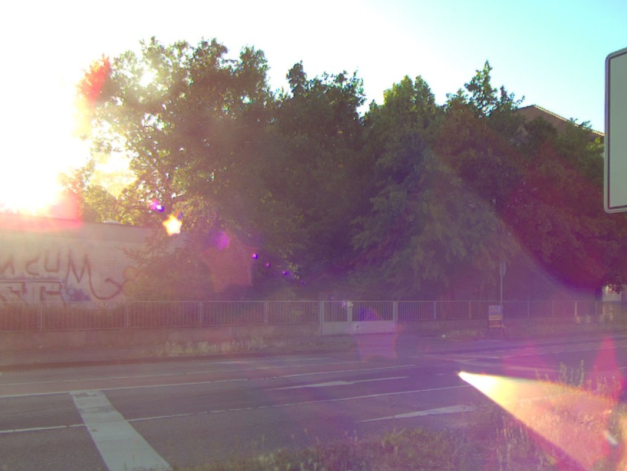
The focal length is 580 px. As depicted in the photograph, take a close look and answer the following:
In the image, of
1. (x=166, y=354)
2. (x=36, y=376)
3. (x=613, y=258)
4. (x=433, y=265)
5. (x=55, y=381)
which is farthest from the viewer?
(x=613, y=258)

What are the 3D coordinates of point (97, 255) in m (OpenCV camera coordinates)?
(-10.86, 0.99, 29.18)

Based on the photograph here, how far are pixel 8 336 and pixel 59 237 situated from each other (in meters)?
12.8

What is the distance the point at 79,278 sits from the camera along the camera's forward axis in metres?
28.4

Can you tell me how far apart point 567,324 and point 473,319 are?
13.5ft

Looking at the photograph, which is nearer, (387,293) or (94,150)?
(387,293)

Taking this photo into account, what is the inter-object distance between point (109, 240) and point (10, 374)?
18.4 m

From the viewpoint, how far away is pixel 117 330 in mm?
17672

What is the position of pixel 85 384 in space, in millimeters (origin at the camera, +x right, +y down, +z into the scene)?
(-4119, 2583, 10327)

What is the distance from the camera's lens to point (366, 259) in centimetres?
2878

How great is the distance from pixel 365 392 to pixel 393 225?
19.1 meters

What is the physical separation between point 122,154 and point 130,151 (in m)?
4.30

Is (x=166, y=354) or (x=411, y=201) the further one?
(x=411, y=201)

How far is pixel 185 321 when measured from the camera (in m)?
19.2

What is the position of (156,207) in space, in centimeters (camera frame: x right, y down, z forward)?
(-1327, -222, 4951)

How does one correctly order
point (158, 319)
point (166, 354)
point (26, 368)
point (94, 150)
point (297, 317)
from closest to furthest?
point (26, 368)
point (166, 354)
point (158, 319)
point (297, 317)
point (94, 150)

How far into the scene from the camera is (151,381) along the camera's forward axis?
10571 mm

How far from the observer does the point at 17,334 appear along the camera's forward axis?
16098mm

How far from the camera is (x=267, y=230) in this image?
840 inches

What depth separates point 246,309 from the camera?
20.7 m

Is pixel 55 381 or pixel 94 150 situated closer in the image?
pixel 55 381

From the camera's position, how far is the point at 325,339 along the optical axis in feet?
59.4

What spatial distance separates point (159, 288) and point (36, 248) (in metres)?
10.9
